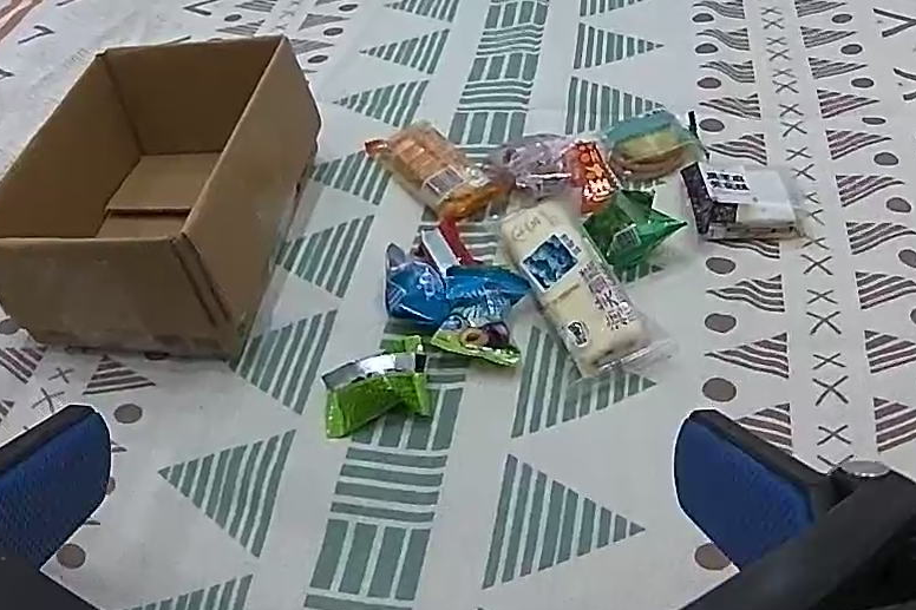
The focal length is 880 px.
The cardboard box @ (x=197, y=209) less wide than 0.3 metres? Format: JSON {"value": true}
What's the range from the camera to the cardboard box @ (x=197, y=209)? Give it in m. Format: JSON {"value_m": 0.436}
